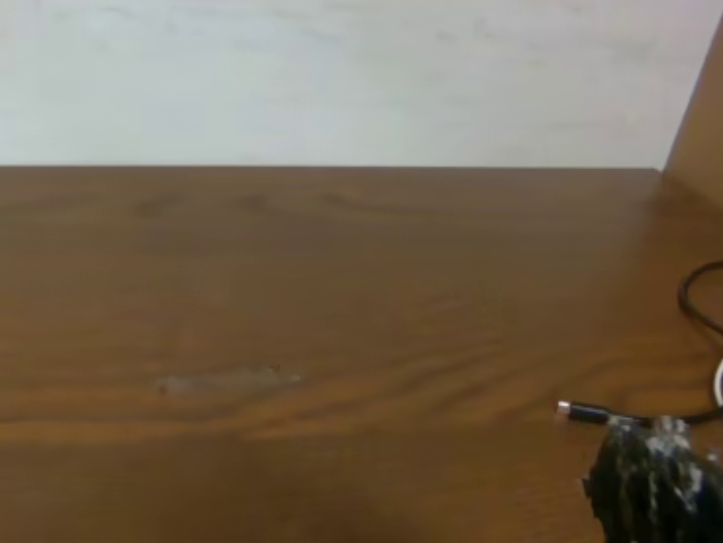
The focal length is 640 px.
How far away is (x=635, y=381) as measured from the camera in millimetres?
417

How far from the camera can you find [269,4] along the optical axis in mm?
540

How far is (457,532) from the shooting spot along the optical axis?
299 millimetres

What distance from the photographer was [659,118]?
71.3 centimetres

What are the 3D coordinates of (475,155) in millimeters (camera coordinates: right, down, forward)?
(113, -119, 677)

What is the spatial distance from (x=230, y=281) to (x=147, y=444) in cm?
15.7

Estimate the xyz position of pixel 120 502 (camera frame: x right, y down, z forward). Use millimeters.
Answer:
(-109, 105, 276)

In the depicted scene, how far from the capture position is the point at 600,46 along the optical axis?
0.649 metres

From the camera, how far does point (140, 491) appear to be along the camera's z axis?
28.4 cm

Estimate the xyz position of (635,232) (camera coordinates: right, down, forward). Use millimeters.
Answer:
(236, -35, 601)

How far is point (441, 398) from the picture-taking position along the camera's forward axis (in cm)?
37.3

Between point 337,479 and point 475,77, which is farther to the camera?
point 475,77

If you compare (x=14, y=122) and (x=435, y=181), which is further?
(x=435, y=181)

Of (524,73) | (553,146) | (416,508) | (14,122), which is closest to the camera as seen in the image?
(416,508)

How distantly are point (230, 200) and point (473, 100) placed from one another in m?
0.264

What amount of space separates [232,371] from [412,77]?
367 mm

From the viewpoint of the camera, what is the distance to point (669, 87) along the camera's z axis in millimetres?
696

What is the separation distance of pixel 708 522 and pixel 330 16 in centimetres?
54.8

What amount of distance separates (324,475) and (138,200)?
0.315 metres

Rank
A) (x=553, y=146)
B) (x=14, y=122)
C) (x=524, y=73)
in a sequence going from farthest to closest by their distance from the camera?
(x=553, y=146)
(x=524, y=73)
(x=14, y=122)

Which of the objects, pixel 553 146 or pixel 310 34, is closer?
pixel 310 34

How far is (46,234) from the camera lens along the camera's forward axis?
0.458m

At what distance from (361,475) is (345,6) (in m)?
0.412
